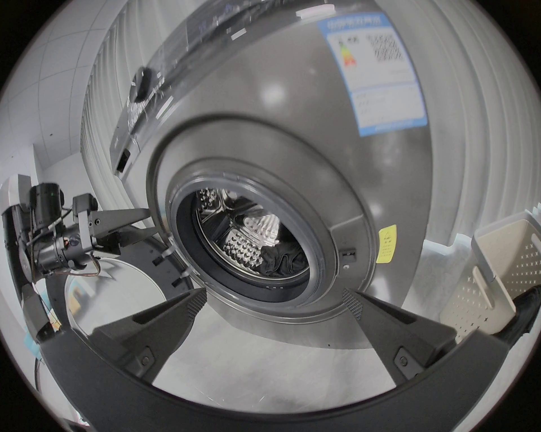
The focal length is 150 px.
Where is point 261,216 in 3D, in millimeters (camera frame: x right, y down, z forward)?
(-37, 5, 574)

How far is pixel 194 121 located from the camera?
14.3 centimetres

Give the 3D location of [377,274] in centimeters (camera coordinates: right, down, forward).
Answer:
(14.7, 8.1, 16.5)

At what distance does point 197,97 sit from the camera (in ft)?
0.41

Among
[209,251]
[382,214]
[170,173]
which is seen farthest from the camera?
[209,251]

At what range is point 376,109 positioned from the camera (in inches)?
3.38

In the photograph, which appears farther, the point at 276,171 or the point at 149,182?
the point at 149,182

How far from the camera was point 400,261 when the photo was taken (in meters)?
0.14

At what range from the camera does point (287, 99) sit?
0.11m

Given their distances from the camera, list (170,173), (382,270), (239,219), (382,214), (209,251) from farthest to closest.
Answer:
(239,219), (209,251), (170,173), (382,270), (382,214)

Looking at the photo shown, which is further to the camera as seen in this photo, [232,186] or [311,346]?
[311,346]

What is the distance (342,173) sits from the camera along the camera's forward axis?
12.5cm

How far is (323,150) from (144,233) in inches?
15.85

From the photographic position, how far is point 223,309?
444mm

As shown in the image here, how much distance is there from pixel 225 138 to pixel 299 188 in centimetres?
9.9

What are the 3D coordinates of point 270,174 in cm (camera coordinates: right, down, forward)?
(-0.1, -4.5, 15.7)

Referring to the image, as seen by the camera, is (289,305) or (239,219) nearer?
(289,305)

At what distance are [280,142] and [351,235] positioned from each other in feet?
0.42

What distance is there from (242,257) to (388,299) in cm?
42.2

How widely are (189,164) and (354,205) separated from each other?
0.712 feet

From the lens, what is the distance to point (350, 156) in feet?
0.38

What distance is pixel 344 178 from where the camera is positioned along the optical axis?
0.13 m

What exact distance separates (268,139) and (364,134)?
8.9 centimetres
